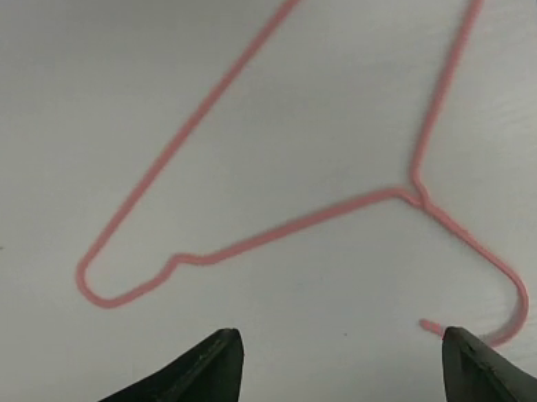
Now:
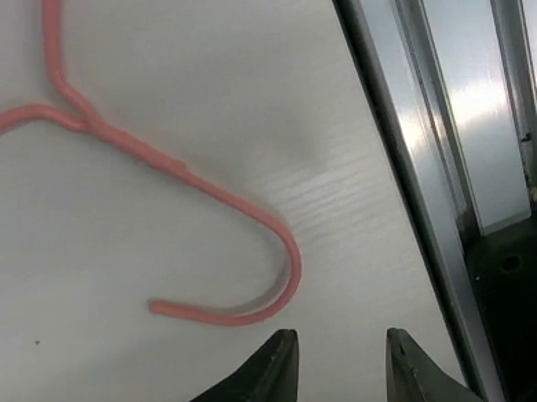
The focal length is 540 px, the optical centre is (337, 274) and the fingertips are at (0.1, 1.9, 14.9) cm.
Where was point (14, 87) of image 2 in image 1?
[389, 177]
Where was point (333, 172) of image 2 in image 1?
out of view
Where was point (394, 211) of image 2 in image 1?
out of view
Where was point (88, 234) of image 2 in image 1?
[400, 268]
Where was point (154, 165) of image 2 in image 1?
[451, 230]
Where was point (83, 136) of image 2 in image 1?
[417, 210]
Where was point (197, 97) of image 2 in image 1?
[485, 194]
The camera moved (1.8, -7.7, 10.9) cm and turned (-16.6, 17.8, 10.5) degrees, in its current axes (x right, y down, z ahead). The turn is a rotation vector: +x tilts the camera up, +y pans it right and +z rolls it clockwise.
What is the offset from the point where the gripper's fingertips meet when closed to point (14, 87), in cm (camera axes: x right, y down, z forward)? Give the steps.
Match in image 1: (389, 177)
Lens distortion: small
Without the rotation = (389, 177) rotated by (16.6, -17.8, -10.5) degrees = (178, 3)
Parallax in x = 178 − 14 = 164 px
Pixels from centre = 178 − 337 = -159 px
Depth = (focal length × move right − pixels from centre × move ahead) / parallax = (540 × 1.8 − (-159) × 10.9) / 164 = (972 − (-1733.1)) / 164 = 2705.1 / 164 = 16.5 cm
Right of the camera ≈ -10.0 cm
Down from the camera ≈ -5.8 cm
Offset = (right, down, depth) − fingertips = (-10.0, -5.8, 16.5) − (0.1, 1.9, 14.9) = (-10.1, -7.7, 1.6) cm
Between the fingers? no
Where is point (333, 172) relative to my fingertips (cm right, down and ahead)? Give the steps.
Match in image 1: out of view, so can't triangulate
Depth ≈ 18.8 cm
Right of the camera = (x − centre x) × depth / focal length = (333 − 337) × 18.8 / 540 = -0.1 cm
Down from the camera = (y − centre y) × depth / focal length = (172 − 274) × 18.8 / 540 = -3.6 cm
Offset = (right, down, depth) − fingertips = (-0.1, -3.6, 18.8) − (0.1, 1.9, 14.9) = (-0.2, -5.5, 3.9) cm
Between the fingers? no
